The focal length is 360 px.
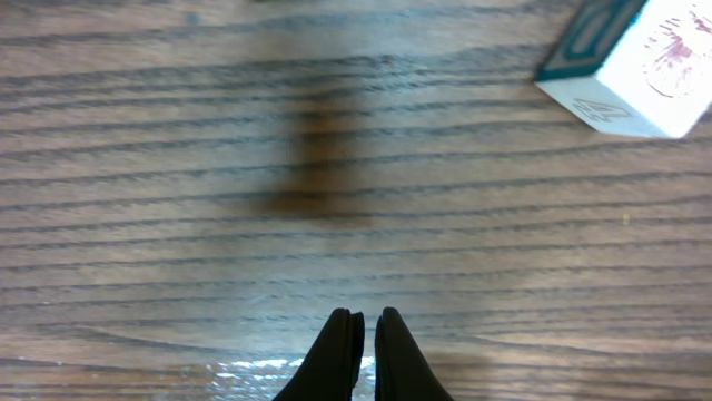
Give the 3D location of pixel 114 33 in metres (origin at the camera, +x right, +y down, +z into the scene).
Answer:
(-0.071, -0.049, 0.104)

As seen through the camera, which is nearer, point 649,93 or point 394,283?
point 649,93

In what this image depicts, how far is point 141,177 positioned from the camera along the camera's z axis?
0.374 ft

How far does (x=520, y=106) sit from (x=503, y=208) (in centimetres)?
3.5

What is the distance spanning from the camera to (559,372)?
0.15 m

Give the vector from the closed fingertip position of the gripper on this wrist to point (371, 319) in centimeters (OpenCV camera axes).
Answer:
(0.6, 0.9, 3.7)

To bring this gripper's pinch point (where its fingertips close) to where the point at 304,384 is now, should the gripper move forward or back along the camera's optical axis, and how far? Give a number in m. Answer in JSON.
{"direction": "back", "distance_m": 0.034}

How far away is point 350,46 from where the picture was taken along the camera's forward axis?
110 mm

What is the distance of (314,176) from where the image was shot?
0.12m

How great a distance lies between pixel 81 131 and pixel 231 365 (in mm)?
93

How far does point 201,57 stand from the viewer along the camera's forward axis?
0.352 feet

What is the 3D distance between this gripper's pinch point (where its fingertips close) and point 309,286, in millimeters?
36

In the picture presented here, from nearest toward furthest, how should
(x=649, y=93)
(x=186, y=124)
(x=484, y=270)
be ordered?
(x=649, y=93)
(x=186, y=124)
(x=484, y=270)

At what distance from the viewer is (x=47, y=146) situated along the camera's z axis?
0.11 metres

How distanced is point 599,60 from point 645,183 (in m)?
0.06

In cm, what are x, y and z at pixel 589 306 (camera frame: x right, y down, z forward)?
(9.0, 4.1, 13.9)

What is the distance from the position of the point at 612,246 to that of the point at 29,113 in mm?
200

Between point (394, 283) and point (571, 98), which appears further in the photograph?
point (394, 283)

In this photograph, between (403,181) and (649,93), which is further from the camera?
(403,181)

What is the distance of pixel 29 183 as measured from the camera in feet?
0.37

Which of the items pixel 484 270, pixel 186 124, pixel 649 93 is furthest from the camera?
pixel 484 270

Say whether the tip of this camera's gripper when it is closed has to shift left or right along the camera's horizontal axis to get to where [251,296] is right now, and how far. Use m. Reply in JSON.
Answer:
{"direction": "left", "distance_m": 0.036}

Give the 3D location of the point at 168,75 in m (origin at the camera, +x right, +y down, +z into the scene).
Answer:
(-0.057, -0.038, 0.108)

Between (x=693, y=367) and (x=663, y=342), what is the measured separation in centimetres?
2.0

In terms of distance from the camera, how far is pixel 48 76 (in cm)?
10.5

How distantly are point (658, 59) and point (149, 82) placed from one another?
5.46 inches

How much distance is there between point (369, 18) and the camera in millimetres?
109
